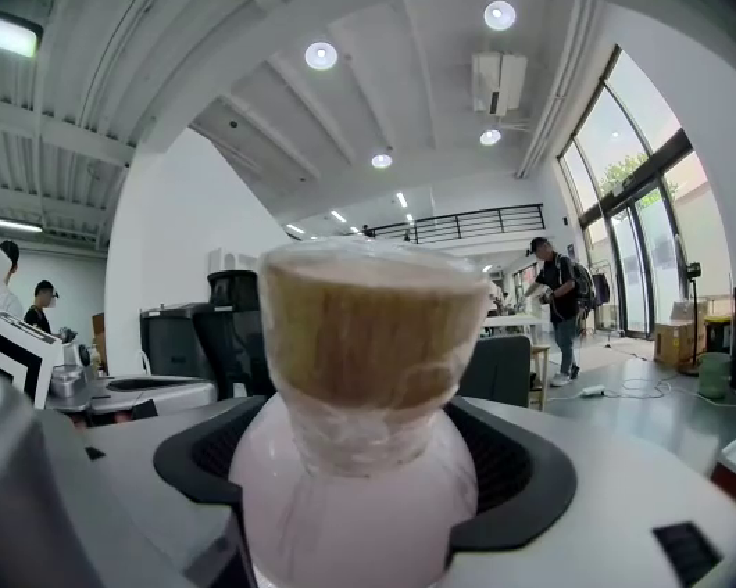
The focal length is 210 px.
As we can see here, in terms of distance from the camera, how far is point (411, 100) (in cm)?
347.7

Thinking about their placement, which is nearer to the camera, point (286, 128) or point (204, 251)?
point (204, 251)

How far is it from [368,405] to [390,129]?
5.794 meters

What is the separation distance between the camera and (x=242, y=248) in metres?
2.682

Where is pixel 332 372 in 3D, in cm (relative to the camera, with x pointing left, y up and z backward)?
(1.0, -2.3, -6.0)

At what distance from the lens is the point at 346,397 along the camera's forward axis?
2.41 inches

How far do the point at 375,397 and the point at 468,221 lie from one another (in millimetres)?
5958

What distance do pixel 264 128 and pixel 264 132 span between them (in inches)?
4.80

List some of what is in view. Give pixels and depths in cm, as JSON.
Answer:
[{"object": "bottle", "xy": [356, 395], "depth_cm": 6.1}]

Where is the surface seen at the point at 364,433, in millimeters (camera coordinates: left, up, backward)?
(1, -48, -64)

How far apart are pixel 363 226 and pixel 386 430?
644.8 centimetres

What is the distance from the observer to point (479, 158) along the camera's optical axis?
4653mm

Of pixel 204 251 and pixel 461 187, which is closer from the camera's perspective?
pixel 204 251

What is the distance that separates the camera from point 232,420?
0.070m

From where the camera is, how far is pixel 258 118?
336.3cm

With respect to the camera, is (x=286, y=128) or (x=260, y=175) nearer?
(x=286, y=128)

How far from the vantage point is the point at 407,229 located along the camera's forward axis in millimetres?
5678

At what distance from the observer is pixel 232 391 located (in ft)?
2.722
